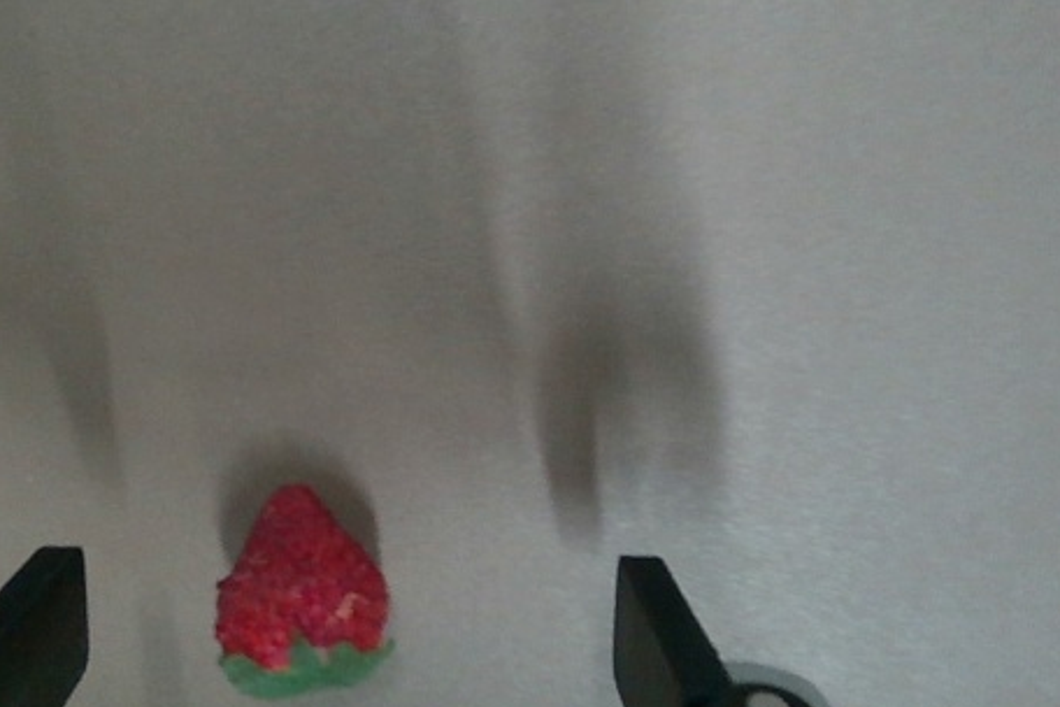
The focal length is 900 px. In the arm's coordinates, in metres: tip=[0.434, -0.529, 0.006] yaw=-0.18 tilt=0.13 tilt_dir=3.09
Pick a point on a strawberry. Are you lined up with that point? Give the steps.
Strawberry: pixel (301, 603)
Spot straight below the gripper: (352, 606)
Offset right in the picture ≈ -0.006 m
Offset up in the picture ≈ 0.006 m
Picture right, in the arm's axes = (cos(yaw), sin(yaw)) = (cos(-0.18), sin(-0.18)) = (0.984, -0.179)
Picture up, in the arm's axes = (-sin(yaw), cos(yaw)) = (0.179, 0.984)
Move = offset right · picture right + offset up · picture up = -0.006 · (0.984, -0.179) + 0.006 · (0.179, 0.984) = (-0.005, 0.007) m
Target = tip + move = (0.434, -0.529) + (-0.005, 0.007) = (0.429, -0.522) m
Length of the move = √((-0.005)² + 0.007²) = 0.009 m
Lined up (within 0.02 m)? 0.009 < 0.02, so yes
